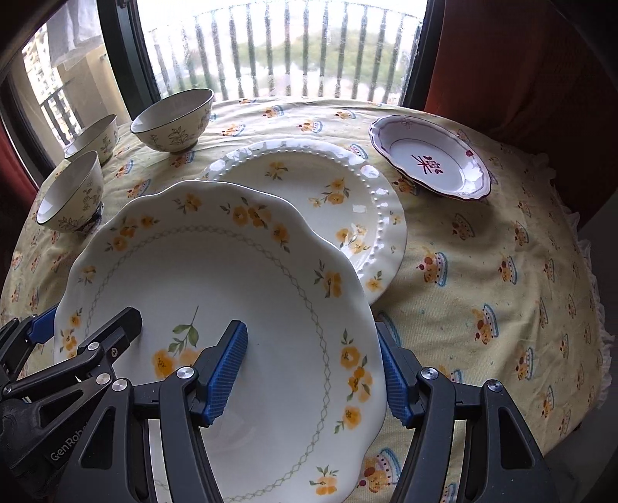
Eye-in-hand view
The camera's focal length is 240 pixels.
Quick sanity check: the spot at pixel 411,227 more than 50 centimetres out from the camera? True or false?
false
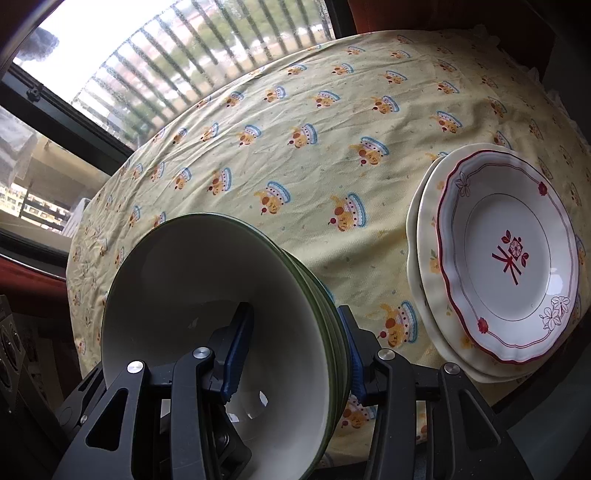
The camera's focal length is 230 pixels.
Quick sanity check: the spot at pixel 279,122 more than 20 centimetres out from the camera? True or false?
true
